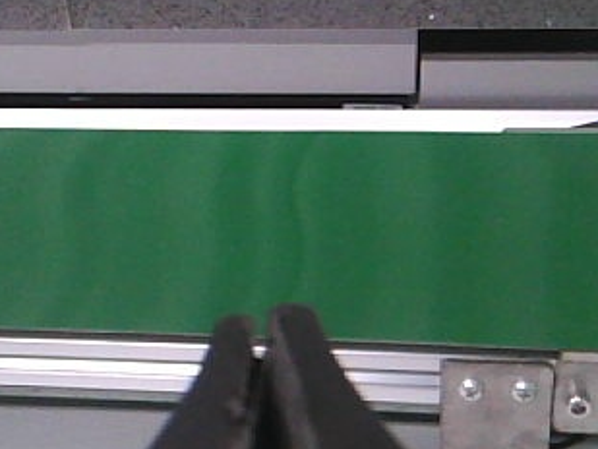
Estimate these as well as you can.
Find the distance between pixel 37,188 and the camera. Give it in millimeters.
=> 400
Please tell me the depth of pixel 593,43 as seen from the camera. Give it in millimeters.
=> 602
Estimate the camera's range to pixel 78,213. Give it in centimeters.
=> 38.1
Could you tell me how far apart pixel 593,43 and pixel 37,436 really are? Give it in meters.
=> 0.413
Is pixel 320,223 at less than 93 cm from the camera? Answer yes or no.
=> Yes.
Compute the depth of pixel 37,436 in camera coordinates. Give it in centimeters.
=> 37.8
